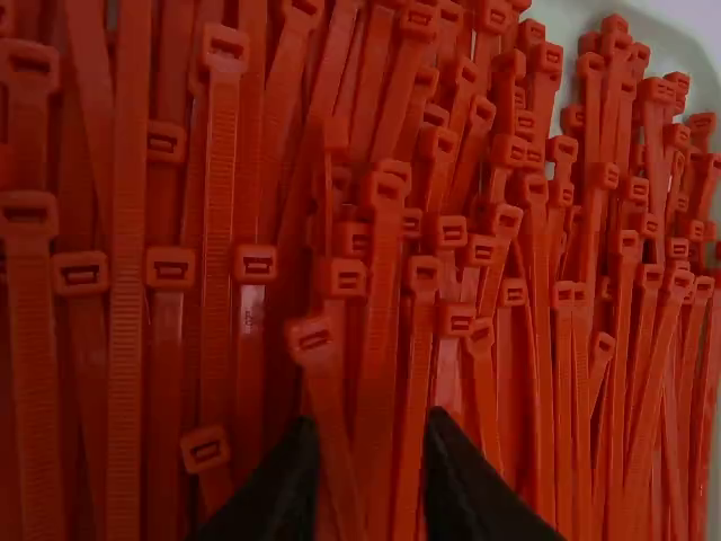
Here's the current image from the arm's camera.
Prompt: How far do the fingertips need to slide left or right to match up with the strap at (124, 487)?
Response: Around 4.8 cm to the left.

